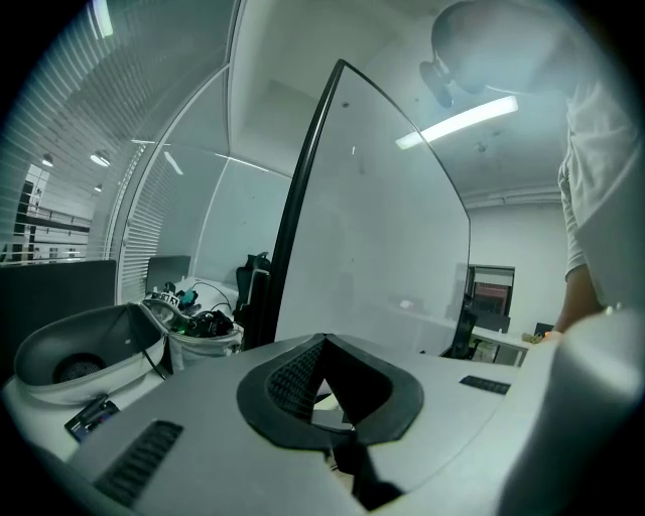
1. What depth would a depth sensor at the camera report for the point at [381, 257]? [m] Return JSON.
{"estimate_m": 0.287}
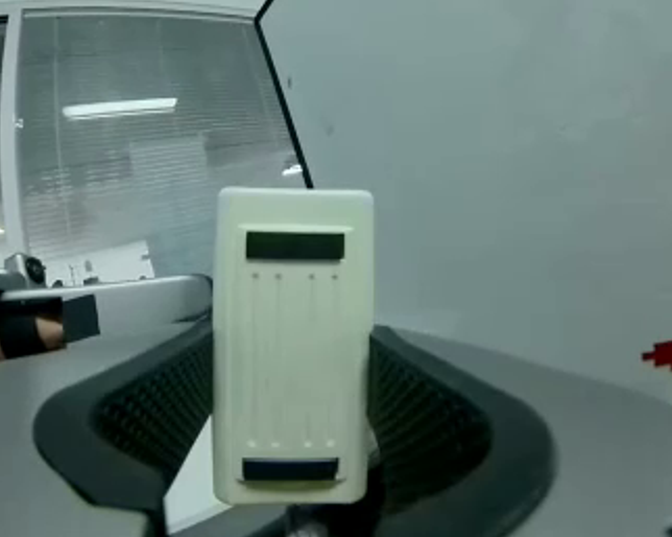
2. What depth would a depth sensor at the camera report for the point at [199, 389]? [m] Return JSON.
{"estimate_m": 0.090}
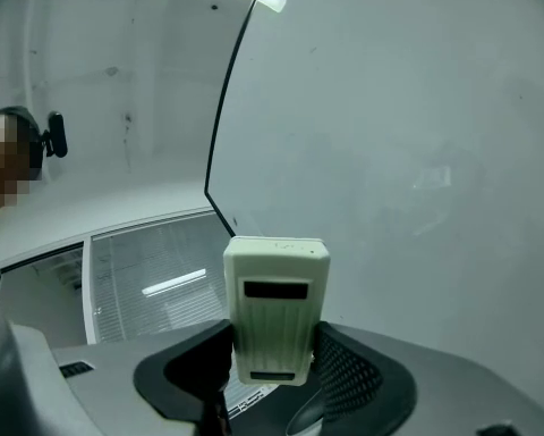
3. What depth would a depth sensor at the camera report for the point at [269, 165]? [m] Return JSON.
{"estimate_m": 0.303}
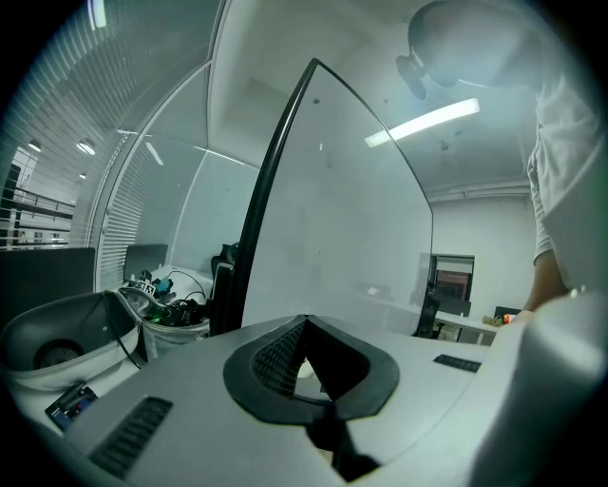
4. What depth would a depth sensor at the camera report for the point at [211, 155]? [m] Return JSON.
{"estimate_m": 1.561}
